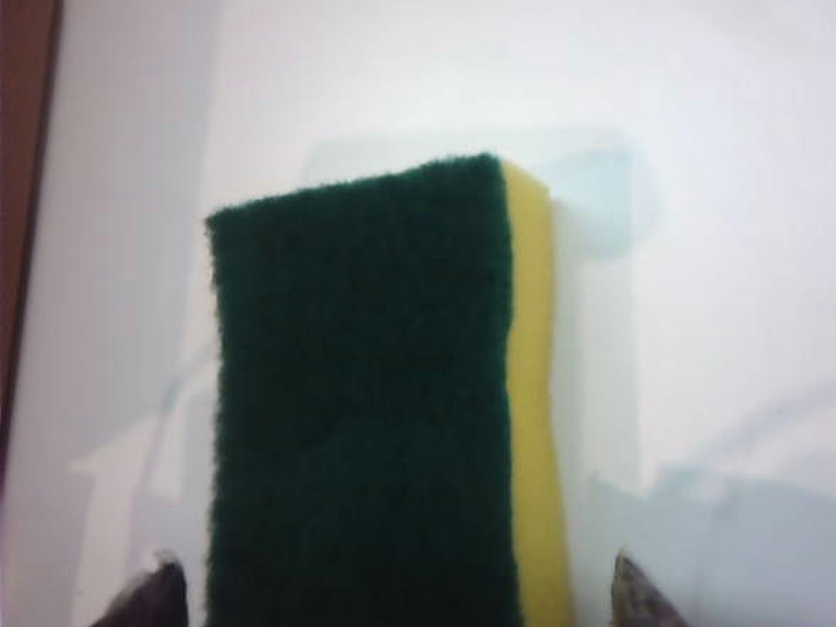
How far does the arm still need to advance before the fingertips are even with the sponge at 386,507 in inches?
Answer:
0.8
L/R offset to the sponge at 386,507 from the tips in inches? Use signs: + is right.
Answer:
-0.2
